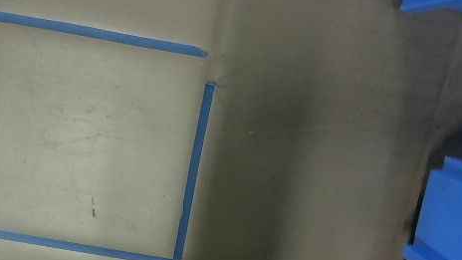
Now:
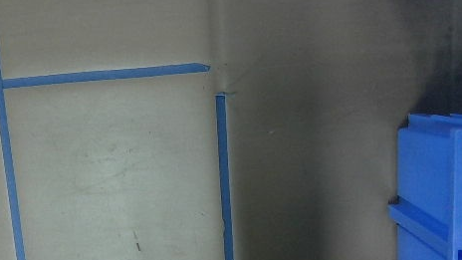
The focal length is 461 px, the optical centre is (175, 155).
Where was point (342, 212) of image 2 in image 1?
[296, 225]
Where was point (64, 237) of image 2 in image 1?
[20, 186]
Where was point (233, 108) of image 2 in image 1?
[220, 100]
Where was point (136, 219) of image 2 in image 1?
[98, 186]
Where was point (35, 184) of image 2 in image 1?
[2, 127]
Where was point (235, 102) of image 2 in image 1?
[224, 95]
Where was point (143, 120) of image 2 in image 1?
[129, 89]
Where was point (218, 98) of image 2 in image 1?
[207, 87]
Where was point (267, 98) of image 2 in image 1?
[255, 99]
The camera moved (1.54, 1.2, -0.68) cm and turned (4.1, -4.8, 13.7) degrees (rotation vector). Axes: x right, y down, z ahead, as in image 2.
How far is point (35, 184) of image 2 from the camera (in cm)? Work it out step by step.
In image 1: (2, 127)
Lens distortion: small
With the camera's turn undone = (2, 127) rotated by (-4.1, 4.8, -13.7) degrees = (47, 196)
Disparity in x = 47 - 35 = 12 px
Pixels from centre = 47 - 175 = -128 px
Depth = (focal length × move right - pixels from centre × move ahead) / disparity = (461 × 1.54 - (-128) × (-0.68)) / 12 = (709.94 - 87.04) / 12 = 622.9 / 12 = 51.9 cm
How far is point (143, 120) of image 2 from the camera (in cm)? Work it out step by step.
In image 1: (129, 89)
Lens distortion: small
With the camera's turn undone = (129, 89) rotated by (-4.1, 4.8, -13.7) degrees = (157, 130)
Disparity in x = 157 - 143 = 14 px
Pixels from centre = 157 - 175 = -18 px
Depth = (focal length × move right - pixels from centre × move ahead) / disparity = (461 × 1.54 - (-18) × (-0.68)) / 14 = (709.94 - 12.24) / 14 = 697.7 / 14 = 49.8 cm
